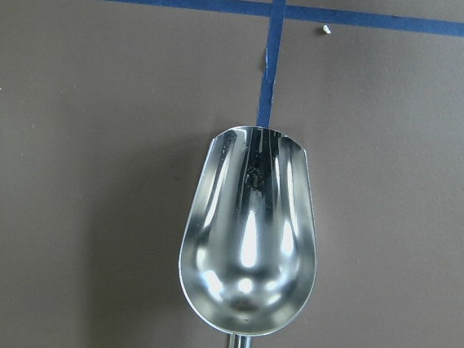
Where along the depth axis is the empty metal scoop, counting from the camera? 28.0 cm
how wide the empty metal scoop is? 9.6 cm
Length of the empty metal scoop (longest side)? 14.8 cm
